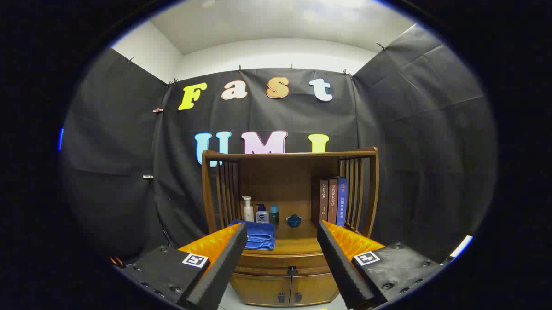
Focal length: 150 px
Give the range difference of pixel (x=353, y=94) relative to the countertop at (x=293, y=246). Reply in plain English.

Just about 65.4 centimetres.

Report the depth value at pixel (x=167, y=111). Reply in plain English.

Its depth is about 113.5 centimetres.

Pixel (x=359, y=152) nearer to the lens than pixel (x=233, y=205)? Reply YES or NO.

YES

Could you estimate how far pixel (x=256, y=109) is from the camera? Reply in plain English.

110.4 centimetres.

